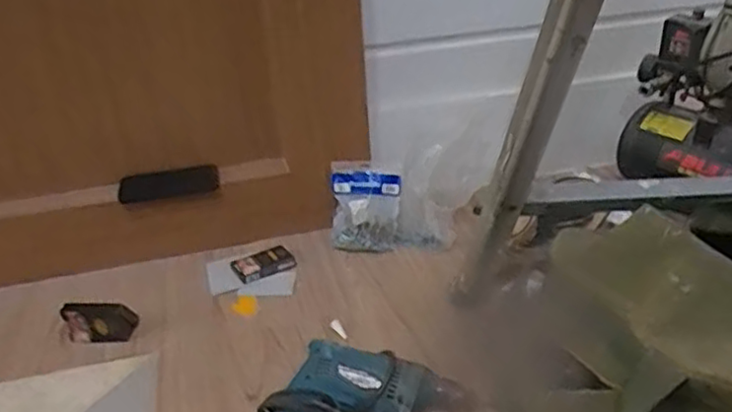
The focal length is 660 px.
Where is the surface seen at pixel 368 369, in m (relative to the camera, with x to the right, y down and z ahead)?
(0.003, 0.194, 0.788)

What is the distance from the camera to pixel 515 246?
964 mm

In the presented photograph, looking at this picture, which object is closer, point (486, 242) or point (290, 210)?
point (486, 242)

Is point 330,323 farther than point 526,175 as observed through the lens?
Yes

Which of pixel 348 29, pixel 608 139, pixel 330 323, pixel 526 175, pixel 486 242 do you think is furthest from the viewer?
pixel 608 139

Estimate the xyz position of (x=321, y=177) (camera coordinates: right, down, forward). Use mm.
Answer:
(-79, -49, 1163)

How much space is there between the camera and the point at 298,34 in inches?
41.22

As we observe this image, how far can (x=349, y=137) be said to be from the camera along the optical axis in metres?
1.136

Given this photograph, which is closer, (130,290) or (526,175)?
(526,175)

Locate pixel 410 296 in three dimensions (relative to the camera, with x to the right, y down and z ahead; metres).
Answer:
(0.069, 0.138, 1.016)

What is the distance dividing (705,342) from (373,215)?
0.599 metres

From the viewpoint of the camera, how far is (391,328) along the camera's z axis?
0.977 m

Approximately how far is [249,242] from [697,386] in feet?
2.497

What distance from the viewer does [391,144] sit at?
4.039 feet

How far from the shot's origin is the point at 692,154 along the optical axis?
1.102 m

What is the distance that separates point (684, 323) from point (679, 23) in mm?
662

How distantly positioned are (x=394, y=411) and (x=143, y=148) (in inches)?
36.73

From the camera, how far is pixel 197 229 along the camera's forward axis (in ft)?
3.756

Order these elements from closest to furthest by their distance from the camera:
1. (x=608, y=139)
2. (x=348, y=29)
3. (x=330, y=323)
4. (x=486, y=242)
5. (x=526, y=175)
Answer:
(x=526, y=175) → (x=486, y=242) → (x=330, y=323) → (x=348, y=29) → (x=608, y=139)

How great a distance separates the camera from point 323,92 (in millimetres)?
1098

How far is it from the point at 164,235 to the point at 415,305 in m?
0.445

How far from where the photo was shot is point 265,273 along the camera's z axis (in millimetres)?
1063

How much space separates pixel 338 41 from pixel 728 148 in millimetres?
643
